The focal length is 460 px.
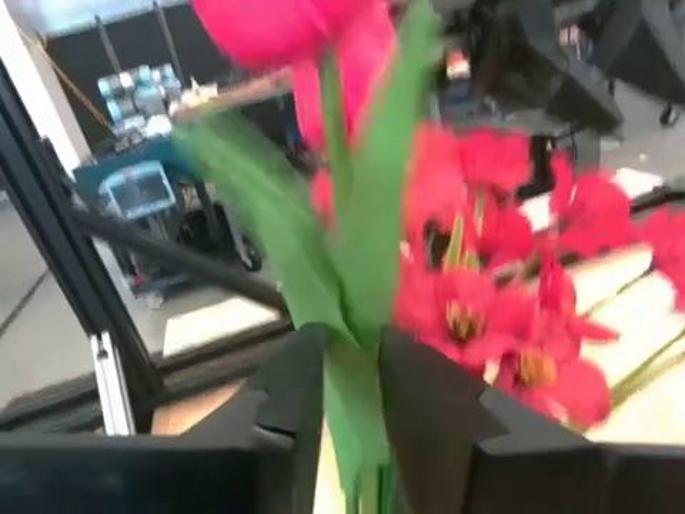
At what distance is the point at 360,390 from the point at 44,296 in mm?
3251

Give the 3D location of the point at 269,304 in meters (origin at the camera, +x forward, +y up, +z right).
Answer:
(0.476, -0.050, -0.078)

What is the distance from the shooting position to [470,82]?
27.3 cm

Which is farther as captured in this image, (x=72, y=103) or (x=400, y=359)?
(x=72, y=103)

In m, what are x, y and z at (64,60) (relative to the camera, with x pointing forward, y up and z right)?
(3.069, 1.382, -1.954)

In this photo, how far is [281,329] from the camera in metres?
0.518

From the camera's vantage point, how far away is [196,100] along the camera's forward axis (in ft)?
6.897

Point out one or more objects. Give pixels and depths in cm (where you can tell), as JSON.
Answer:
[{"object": "green stem", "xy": [350, 343], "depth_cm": 11.1}, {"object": "red bud", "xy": [273, 26]}]

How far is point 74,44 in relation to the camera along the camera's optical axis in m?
3.083

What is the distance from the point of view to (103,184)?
2.012 meters

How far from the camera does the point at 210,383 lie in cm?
48.1

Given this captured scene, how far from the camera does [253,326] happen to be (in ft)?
1.751

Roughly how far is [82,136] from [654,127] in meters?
3.911

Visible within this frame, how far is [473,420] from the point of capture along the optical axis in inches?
2.49

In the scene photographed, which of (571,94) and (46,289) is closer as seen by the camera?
(571,94)

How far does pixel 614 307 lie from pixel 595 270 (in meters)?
0.067

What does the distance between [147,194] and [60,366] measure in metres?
0.889

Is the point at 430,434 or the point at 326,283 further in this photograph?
the point at 326,283
